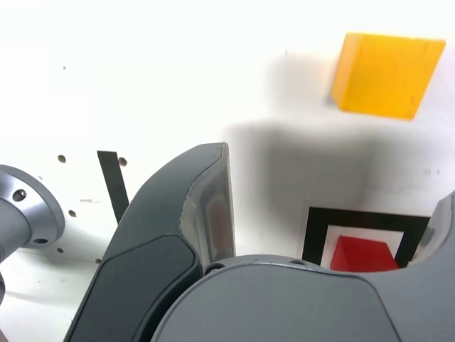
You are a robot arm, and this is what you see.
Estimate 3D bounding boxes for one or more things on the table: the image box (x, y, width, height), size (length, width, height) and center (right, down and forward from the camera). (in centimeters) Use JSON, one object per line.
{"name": "yellow block", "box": [331, 33, 114, 86], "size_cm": [4.2, 3.9, 4.0], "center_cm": [8.7, -5.8, 16.3]}

